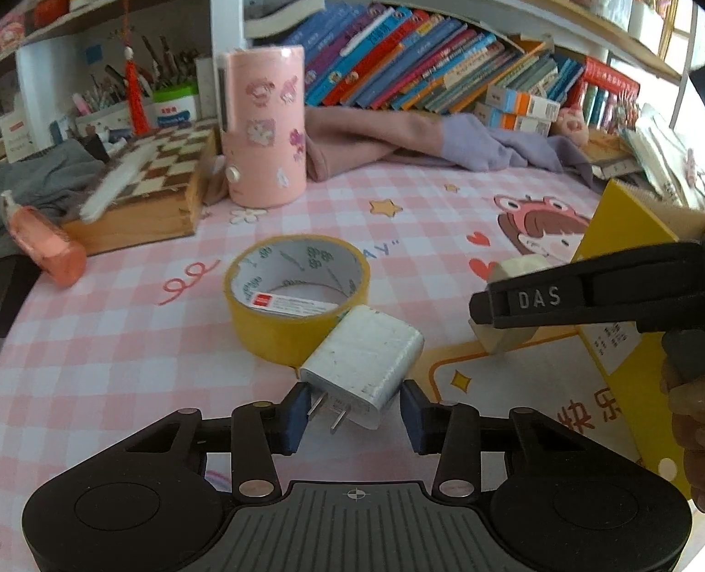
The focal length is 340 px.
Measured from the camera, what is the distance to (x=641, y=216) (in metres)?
0.163

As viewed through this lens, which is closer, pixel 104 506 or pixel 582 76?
pixel 104 506

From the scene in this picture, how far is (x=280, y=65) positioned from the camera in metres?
0.248

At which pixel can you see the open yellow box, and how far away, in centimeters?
(622, 219), 18.1 centimeters

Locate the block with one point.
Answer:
(517, 267)

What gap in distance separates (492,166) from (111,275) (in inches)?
19.63

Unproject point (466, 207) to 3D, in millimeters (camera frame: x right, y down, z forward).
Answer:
(127, -90, 365)

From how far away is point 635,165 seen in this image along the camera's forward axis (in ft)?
1.378

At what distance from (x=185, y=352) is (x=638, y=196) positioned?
359 millimetres

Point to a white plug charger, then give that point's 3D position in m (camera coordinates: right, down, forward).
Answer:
(364, 359), at (0.005, 0.030, 0.136)

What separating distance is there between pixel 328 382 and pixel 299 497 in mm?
73

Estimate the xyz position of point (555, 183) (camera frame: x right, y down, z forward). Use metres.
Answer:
(0.325, -0.171, 0.467)

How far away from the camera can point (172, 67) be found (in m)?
0.488

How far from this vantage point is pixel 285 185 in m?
0.328

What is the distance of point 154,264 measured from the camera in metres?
0.267

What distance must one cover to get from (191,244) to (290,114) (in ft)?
0.491

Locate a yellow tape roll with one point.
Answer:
(295, 295)

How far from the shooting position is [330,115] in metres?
0.410

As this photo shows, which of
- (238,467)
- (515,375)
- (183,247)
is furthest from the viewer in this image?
(183,247)

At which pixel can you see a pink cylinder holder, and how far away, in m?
(265, 128), 0.280 m

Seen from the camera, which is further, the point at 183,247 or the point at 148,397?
the point at 183,247

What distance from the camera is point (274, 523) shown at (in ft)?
0.158

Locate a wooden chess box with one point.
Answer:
(149, 187)
